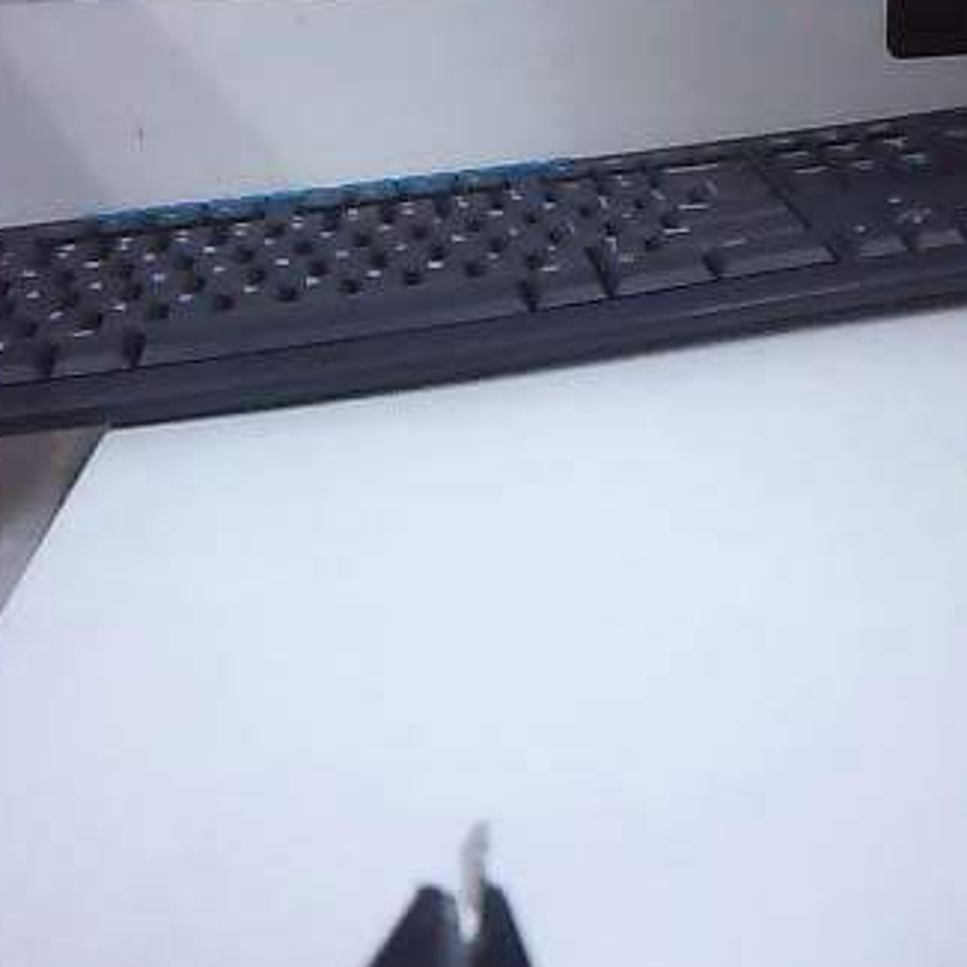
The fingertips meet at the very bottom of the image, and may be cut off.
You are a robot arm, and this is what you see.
Input: How much approach distance remains between the fingertips and the black keyboard at [575, 257]?
Output: 31.2 cm
